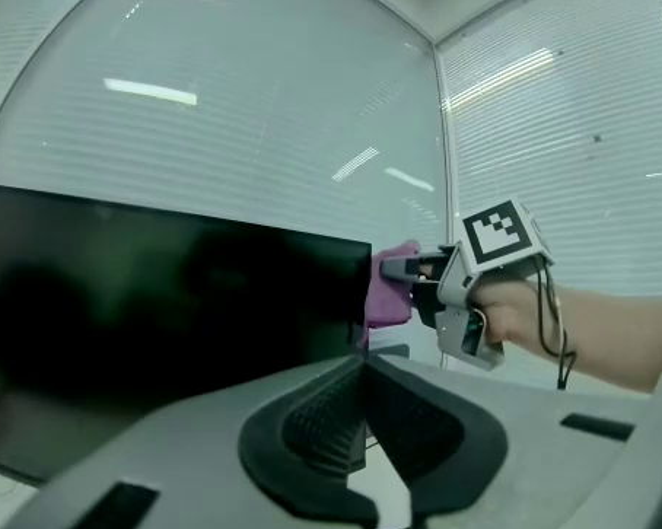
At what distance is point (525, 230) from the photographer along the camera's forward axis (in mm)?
138

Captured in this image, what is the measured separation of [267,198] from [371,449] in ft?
2.01

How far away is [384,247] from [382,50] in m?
0.76

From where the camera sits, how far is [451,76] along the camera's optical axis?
2.381 ft

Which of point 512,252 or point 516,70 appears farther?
point 516,70

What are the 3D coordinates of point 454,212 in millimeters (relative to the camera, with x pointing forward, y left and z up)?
(695, -436, 188)

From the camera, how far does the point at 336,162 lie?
493mm

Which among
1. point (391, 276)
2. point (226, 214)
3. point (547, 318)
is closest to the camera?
point (547, 318)

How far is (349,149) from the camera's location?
20.17 inches

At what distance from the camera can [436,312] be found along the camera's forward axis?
0.748ft

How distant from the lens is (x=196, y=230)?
0.22 meters

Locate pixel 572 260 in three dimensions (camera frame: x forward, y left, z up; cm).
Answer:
(38.8, -64.6, 0.3)

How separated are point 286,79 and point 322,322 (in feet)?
1.80

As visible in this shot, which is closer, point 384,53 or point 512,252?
point 512,252

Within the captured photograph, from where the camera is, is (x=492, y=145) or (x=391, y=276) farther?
(x=492, y=145)

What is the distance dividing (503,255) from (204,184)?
45.1 cm

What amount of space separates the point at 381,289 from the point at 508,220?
0.18 metres

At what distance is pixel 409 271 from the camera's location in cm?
24.3

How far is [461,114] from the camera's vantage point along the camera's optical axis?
2.271 feet

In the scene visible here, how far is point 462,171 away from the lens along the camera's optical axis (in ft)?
2.27

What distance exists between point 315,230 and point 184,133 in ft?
1.05

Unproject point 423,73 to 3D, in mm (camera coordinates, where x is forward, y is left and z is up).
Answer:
(711, -373, 837)

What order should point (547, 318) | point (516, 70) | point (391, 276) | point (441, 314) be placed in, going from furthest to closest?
point (516, 70) > point (391, 276) > point (441, 314) > point (547, 318)
